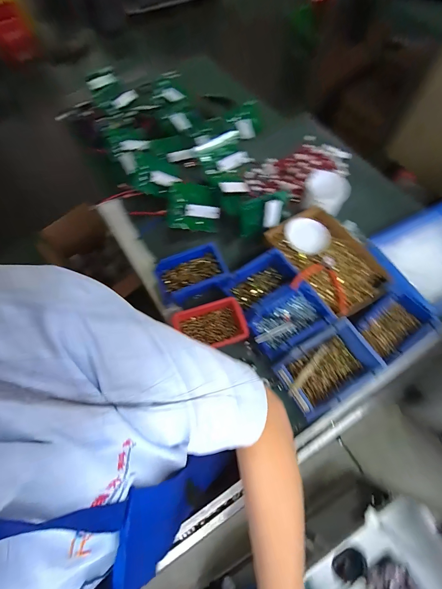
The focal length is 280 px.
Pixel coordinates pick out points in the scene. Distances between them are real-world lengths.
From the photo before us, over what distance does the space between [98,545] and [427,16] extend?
7.237 feet

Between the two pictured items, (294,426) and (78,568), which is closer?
(78,568)

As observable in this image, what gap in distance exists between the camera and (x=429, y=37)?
1.416m

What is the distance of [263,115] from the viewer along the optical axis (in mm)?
991

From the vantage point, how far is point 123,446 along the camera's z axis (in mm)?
203

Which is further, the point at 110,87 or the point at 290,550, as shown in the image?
the point at 110,87

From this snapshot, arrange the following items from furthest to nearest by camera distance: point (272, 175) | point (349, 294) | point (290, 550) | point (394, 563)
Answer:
point (272, 175), point (349, 294), point (394, 563), point (290, 550)

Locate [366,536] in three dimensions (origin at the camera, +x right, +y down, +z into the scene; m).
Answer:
(0.195, 0.324, 0.377)

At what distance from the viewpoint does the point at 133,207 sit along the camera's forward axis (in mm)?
786

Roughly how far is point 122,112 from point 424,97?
143.5 centimetres

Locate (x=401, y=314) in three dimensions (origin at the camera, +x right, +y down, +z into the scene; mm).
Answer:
(404, 43, 625)

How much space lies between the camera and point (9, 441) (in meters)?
0.140

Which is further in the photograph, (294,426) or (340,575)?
(294,426)

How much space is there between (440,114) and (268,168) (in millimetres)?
1170

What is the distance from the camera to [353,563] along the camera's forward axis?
0.367 metres

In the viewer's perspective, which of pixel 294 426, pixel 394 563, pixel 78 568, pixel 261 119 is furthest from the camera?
pixel 261 119

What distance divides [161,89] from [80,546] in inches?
53.02

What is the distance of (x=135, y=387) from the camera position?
185 mm

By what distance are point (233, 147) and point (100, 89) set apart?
0.605 metres

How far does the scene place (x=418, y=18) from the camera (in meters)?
1.366

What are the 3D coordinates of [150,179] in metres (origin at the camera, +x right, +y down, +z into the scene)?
(-0.194, -0.320, 0.759)

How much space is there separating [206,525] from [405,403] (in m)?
0.465

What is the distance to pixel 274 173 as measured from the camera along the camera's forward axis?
83.5 cm
